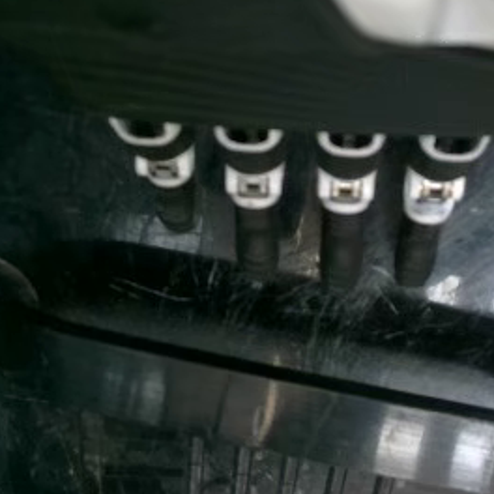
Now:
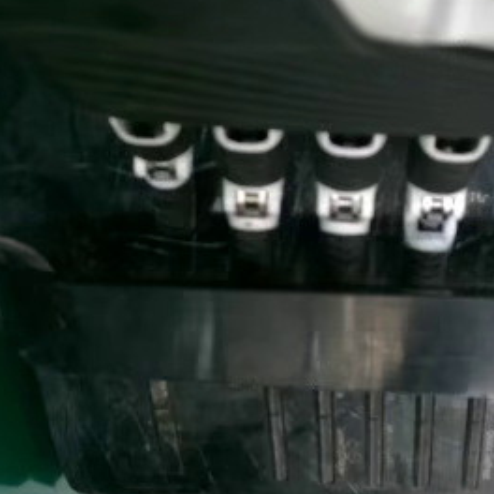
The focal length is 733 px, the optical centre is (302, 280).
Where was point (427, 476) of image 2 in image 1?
out of view
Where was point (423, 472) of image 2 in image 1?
out of view
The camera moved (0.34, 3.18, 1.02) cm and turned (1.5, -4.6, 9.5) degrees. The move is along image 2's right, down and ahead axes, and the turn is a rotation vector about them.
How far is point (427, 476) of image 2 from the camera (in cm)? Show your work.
In image 1: out of view, so can't triangulate
Estimated depth ≈ 26.3 cm
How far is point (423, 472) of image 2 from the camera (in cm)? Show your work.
In image 1: out of view, so can't triangulate
Estimated depth ≈ 26.3 cm
